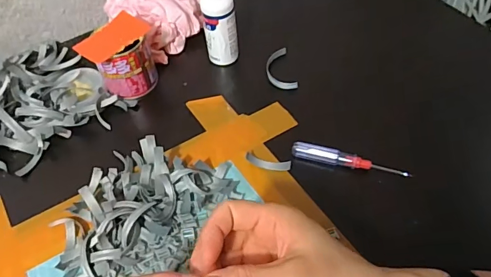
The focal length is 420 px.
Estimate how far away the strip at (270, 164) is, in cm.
43.9
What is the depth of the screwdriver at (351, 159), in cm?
43.4
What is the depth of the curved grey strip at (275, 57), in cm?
52.8
